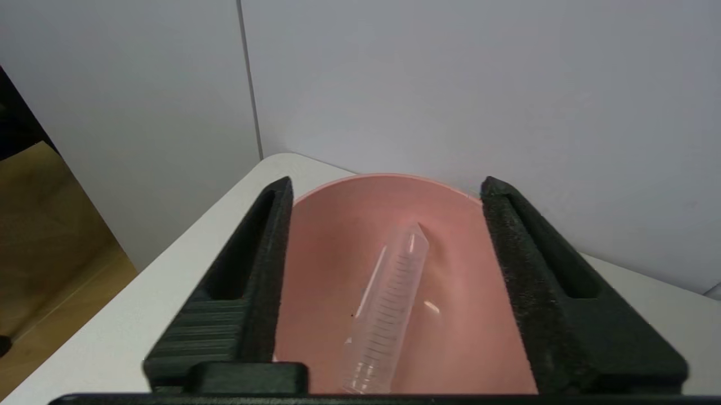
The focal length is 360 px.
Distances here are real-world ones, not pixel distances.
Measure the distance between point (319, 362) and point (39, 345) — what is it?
112.9 centimetres

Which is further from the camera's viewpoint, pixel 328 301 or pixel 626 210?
pixel 626 210

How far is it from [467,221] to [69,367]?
26.2cm

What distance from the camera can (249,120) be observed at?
0.357 meters

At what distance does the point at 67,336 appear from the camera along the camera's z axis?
0.963 m

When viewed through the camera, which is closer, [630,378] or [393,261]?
[630,378]

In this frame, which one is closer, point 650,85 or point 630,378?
point 630,378

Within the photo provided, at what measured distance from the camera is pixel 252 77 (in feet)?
1.052

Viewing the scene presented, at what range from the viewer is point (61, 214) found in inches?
50.38

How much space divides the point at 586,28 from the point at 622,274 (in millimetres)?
196

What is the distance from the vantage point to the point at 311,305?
0.230m

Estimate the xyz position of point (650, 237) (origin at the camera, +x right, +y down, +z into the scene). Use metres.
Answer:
(0.222, 0.028, 0.271)

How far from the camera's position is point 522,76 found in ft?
0.773

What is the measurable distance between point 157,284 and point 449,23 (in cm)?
27.1

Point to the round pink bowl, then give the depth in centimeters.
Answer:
[338,236], 24.7 centimeters

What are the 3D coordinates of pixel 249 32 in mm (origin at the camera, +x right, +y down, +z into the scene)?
(-86, -134, 291)

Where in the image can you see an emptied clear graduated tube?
[388,305]

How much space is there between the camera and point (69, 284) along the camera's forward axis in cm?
107.9

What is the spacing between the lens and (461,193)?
23.1 cm
